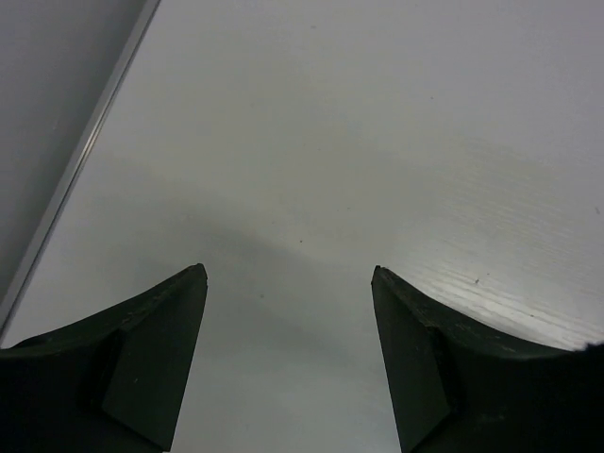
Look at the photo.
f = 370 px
Operator: Measure the metal rail at x=82, y=159 to pixel x=501, y=288, straight line. Measure in millimetres. A rough figure will do. Write numbers in words.
Robot: Three hundred forty-five millimetres
Operator: Measure pixel x=119, y=121 to pixel x=481, y=254, straight line. Measure in millimetres. A rough figure will do. Write numbers in words.
Robot: Two hundred ninety-one millimetres
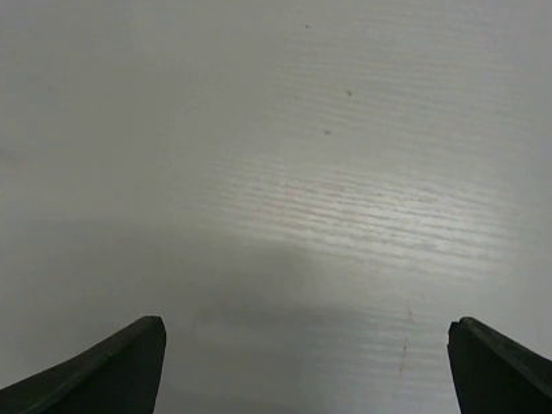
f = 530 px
Operator: Measure the white table at x=413, y=123 to pixel x=46, y=235, straight line. Measure in millimetres. A rough figure will do. Write numbers in words.
Robot: One hundred sixty-seven millimetres
Operator: Measure pixel x=0, y=105 to pixel x=178, y=190, straight line. Measure in millimetres. A rough figure will do. Write numbers in words.
Robot: Eighty-four millimetres
